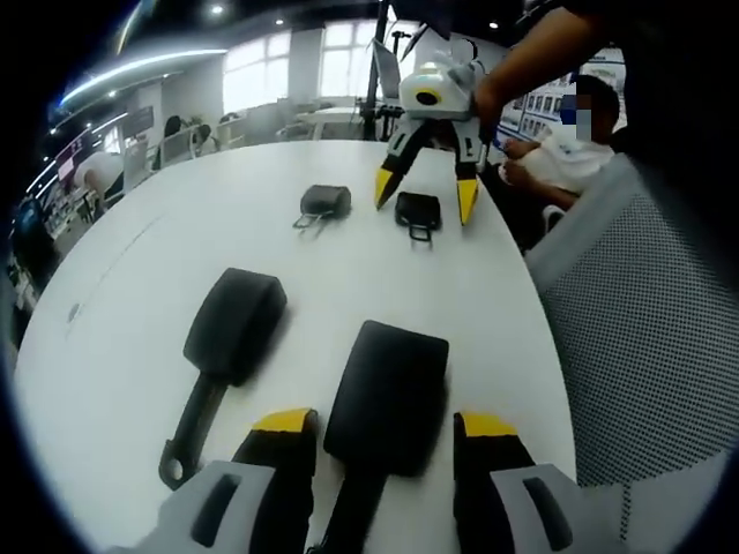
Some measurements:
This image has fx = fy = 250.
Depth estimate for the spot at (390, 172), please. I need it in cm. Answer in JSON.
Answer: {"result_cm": 26.5}
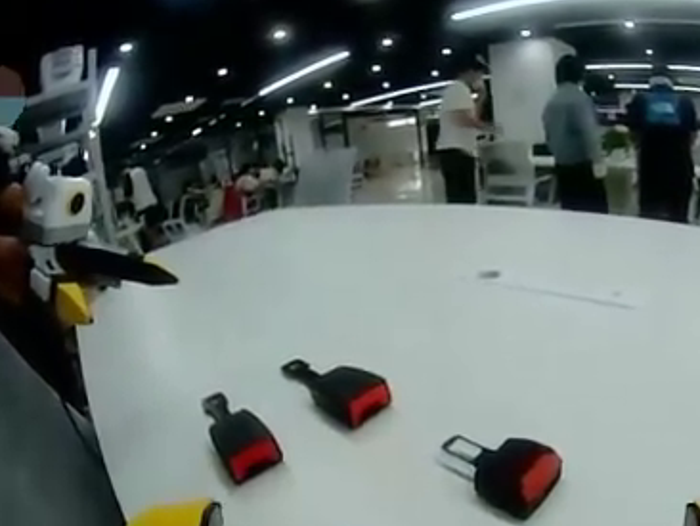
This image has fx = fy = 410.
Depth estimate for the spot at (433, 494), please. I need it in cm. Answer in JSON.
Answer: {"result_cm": 24.4}
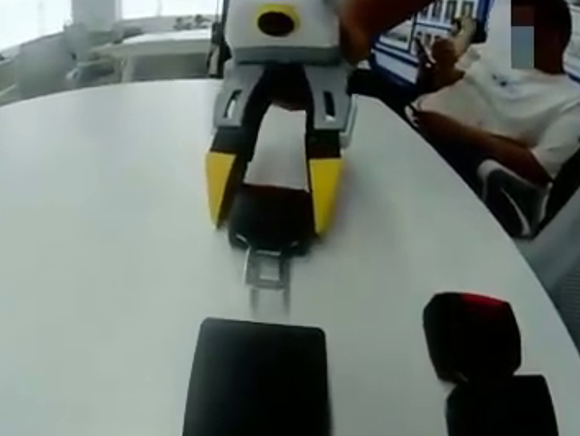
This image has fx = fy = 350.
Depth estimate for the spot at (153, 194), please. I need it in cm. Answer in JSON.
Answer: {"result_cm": 25.8}
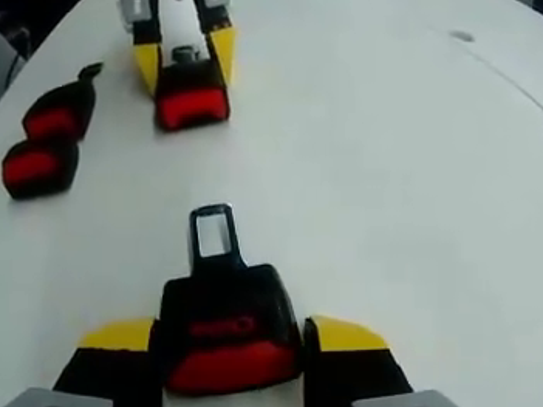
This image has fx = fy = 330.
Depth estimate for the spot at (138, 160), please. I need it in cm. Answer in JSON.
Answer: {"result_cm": 21.3}
